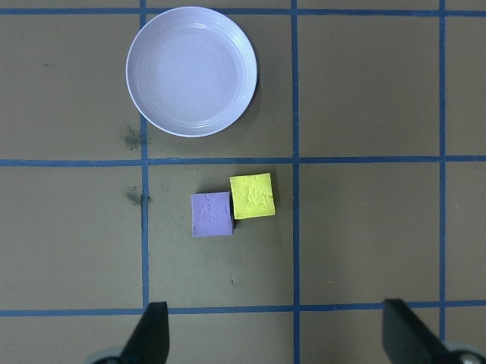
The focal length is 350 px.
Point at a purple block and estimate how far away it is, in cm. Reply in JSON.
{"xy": [211, 211], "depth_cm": 50.3}
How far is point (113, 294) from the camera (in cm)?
55.5
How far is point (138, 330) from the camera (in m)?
0.121
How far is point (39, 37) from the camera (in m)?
0.550
